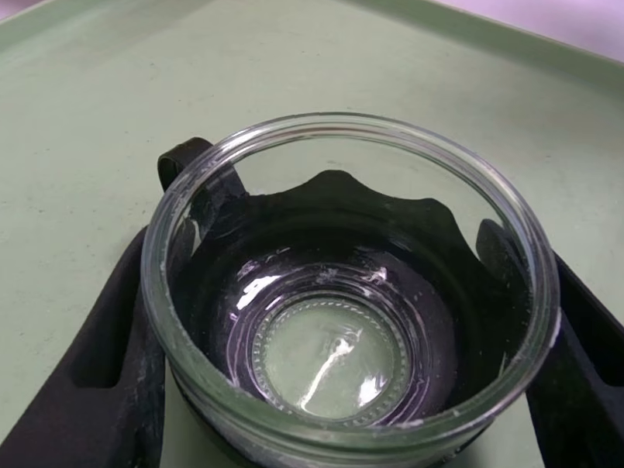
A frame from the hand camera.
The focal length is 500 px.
1. the camera and the spot at pixel x=494, y=322 less than 0.06 metres apart?
no
2. Tell which is farther away: the spot at pixel x=137, y=315 or the spot at pixel x=432, y=187.
the spot at pixel x=432, y=187
3. Quick one: depth of the spot at pixel x=350, y=234? [m]
about 0.121 metres
4. Kindly provide the distance between the spot at pixel x=350, y=234 and the spot at pixel x=44, y=417. [m]
about 0.076 metres
5. How far off is the spot at pixel x=390, y=235 from whoever took this picture? [m]
about 0.119 metres
6. If I'm looking through this camera, how far away is the spot at pixel x=159, y=77? [m]
about 0.213 metres
